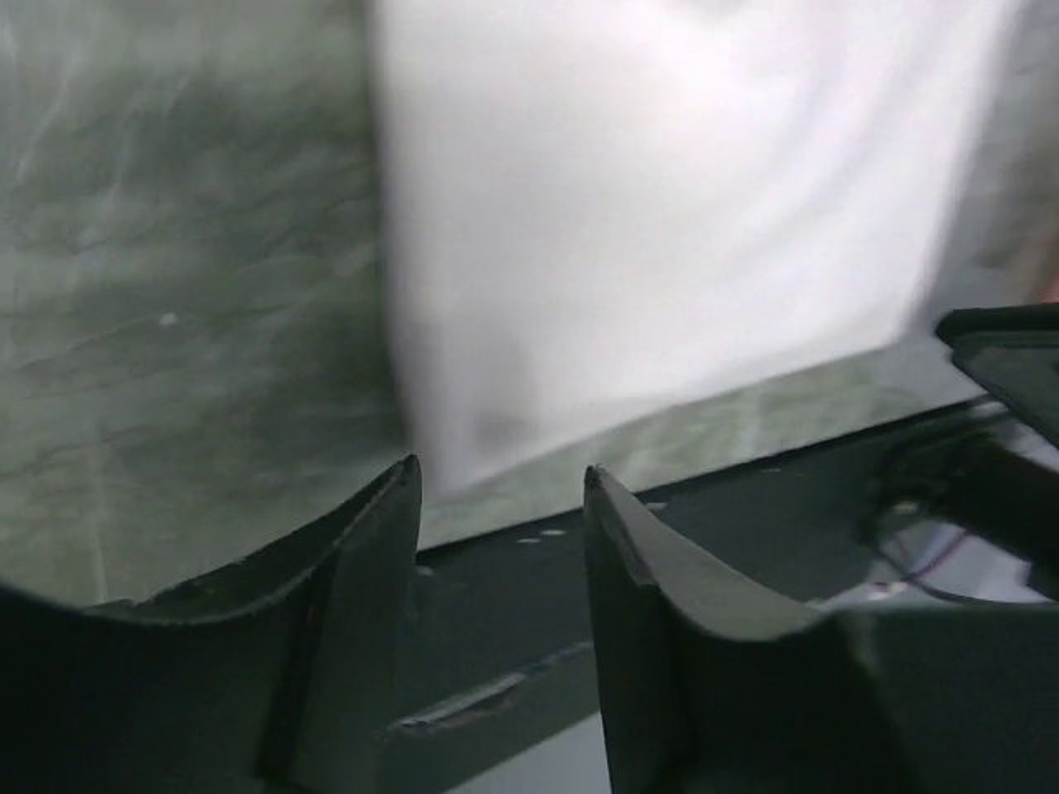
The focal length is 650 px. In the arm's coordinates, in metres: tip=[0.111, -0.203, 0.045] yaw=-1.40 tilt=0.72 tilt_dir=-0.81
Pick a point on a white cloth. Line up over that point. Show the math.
White cloth: at (659, 205)
Going straight down, the gripper lands at: (416, 403)
Gap right in the picture ≈ 0.086 m
Gap up in the picture ≈ 0.044 m
Picture right, in the arm's axes = (cos(yaw), sin(yaw)) = (cos(-1.40), sin(-1.40)) = (0.170, -0.985)
Picture up, in the arm's axes = (-sin(yaw), cos(yaw)) = (0.985, 0.170)
Move = gap right × picture right + gap up × picture up = 0.086 × (0.170, -0.985) + 0.044 × (0.985, 0.170) = (0.058, -0.077) m
Goal = tip + move = (0.111, -0.203) + (0.058, -0.077) = (0.169, -0.280) m
Length of the move = √(0.058² + (-0.077)²) = 0.096 m
Lined up before moving (within 0.02 m)? 0.096 ≥ 0.02, so no
